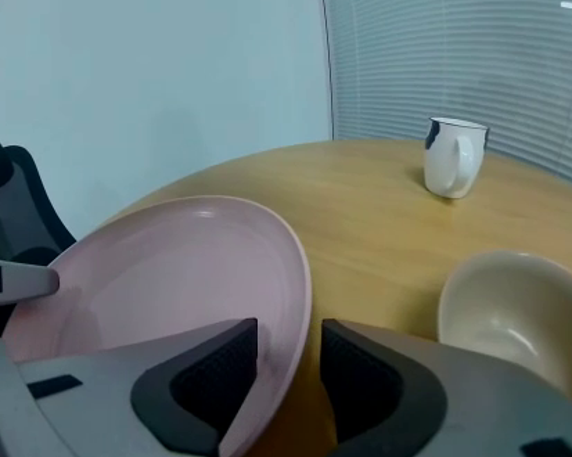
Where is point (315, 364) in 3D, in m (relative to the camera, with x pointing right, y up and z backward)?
(0.016, -0.076, -0.105)

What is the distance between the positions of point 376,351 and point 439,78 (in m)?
0.791

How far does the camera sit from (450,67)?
16.66 inches

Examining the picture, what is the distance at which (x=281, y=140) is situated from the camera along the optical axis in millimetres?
1007

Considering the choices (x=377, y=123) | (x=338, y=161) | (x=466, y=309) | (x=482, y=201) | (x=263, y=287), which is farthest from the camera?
(x=377, y=123)

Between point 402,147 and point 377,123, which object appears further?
point 377,123

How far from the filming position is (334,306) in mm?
136

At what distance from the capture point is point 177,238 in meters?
0.187

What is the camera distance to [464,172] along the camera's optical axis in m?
0.188

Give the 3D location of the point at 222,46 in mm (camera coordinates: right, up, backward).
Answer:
(-292, 804, -724)

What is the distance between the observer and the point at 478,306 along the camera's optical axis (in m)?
0.092

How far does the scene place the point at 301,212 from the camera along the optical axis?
24.0 centimetres

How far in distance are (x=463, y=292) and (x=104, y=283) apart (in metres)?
0.280

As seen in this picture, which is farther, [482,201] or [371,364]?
[482,201]

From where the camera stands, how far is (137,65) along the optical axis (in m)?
0.653

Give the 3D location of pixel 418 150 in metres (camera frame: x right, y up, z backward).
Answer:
(0.292, 0.170, -0.393)

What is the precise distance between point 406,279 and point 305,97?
1.032 metres

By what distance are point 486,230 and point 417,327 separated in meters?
0.153

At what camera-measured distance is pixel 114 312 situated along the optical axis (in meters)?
0.150

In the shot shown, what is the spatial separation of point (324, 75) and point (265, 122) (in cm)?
38.0

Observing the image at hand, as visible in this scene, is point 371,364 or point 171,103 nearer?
point 371,364

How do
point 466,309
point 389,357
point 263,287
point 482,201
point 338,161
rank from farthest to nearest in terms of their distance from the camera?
point 338,161 > point 482,201 > point 263,287 > point 466,309 > point 389,357

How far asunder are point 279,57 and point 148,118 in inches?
26.13
